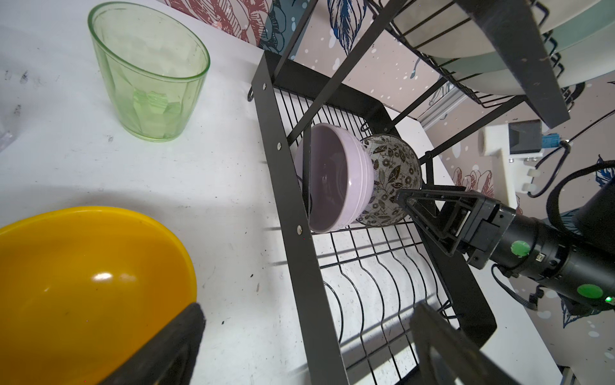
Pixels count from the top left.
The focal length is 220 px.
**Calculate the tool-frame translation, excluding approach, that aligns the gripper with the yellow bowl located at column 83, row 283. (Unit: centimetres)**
15.3 cm left and 3.5 cm down

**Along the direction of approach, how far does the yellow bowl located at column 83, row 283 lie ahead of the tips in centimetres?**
4.7 cm

